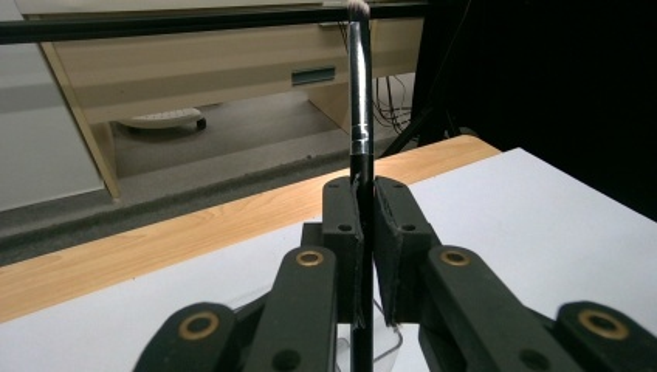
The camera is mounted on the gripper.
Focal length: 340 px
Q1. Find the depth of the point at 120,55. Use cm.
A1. 109.9 cm

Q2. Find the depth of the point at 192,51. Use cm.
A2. 119.5 cm

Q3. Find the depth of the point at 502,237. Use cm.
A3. 40.1 cm

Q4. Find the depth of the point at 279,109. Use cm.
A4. 206.3 cm

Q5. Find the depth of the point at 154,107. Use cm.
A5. 125.0 cm

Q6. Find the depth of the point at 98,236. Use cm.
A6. 118.9 cm

